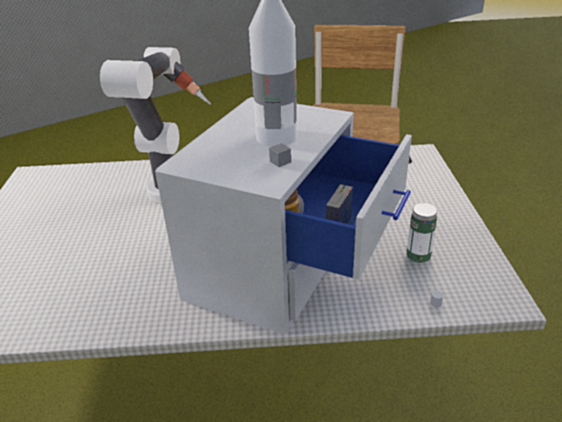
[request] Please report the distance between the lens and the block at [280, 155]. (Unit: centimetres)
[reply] 101.5 centimetres
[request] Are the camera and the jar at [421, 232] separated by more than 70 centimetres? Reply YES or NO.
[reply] YES
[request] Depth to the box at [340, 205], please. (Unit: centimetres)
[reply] 105.7 centimetres
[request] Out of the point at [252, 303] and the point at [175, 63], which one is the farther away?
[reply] the point at [175, 63]
